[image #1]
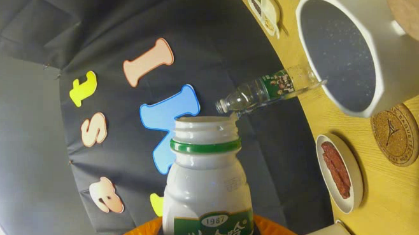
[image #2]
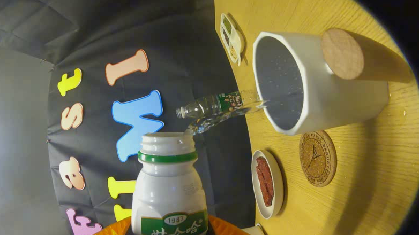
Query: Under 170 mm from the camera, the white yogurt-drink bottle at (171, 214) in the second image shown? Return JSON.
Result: {"result": true}
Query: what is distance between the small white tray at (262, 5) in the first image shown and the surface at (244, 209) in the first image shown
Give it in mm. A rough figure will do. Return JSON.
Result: {"result_mm": 505}
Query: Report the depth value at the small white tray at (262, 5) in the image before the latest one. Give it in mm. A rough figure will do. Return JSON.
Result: {"result_mm": 426}
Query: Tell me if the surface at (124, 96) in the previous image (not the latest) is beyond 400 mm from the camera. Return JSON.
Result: {"result": true}
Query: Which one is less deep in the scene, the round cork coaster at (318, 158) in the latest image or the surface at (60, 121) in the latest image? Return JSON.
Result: {"result": "round cork coaster at (318, 158) in the latest image"}
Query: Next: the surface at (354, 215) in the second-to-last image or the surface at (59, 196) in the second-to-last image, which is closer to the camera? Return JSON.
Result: {"result": "surface at (354, 215) in the second-to-last image"}
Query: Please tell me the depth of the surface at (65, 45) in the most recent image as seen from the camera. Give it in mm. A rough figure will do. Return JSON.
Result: {"result_mm": 742}
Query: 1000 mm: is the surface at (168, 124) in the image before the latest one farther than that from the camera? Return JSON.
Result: {"result": false}
